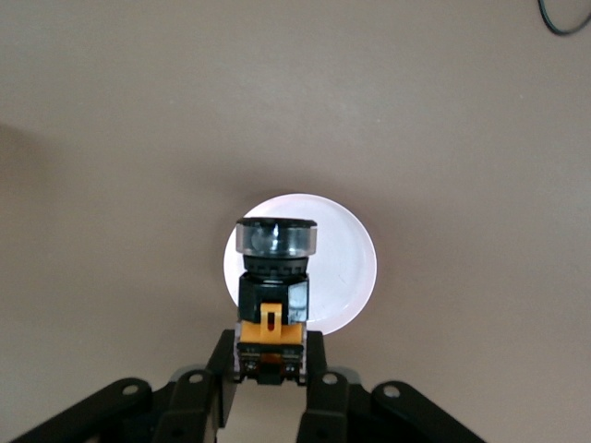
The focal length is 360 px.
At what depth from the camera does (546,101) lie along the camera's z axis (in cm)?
39.7

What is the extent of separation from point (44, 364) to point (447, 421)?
58.5cm

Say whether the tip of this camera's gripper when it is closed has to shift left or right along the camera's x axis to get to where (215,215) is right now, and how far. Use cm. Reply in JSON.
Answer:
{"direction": "left", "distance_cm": 9.1}

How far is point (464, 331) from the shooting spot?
1.518 ft

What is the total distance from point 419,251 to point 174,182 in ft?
1.024

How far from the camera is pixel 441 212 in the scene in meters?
0.430

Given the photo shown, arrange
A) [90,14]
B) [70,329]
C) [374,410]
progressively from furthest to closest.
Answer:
[70,329]
[90,14]
[374,410]

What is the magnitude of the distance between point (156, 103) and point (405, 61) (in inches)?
11.37

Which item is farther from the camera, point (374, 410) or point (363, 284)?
point (363, 284)

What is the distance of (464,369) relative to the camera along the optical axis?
0.474m

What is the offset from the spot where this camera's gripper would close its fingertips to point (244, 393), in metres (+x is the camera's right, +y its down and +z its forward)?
(-0.064, 0.178, 0.332)

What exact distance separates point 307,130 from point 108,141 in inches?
9.46

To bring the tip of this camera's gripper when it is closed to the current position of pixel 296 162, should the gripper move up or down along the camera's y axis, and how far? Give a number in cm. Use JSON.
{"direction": "up", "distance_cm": 13.1}

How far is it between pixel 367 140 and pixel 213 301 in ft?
0.919

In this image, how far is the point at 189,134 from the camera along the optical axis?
1.384 feet

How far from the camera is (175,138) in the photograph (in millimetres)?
424

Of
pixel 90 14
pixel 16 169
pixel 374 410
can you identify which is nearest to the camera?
pixel 374 410

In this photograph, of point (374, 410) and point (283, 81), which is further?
point (283, 81)

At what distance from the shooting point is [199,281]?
46.2 centimetres

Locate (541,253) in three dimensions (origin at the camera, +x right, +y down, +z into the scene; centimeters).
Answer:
(30.0, 3.7, 43.5)

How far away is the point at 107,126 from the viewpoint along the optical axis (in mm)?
424

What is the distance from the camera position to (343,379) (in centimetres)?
11.7

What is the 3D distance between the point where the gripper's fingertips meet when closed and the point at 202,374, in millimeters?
50

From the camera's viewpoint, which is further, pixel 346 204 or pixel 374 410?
pixel 346 204

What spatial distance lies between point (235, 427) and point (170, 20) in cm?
53.5

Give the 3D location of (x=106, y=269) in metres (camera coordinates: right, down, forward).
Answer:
(-0.250, 0.062, 0.465)

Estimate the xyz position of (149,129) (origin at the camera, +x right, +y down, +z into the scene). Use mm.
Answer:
(-177, -111, 422)
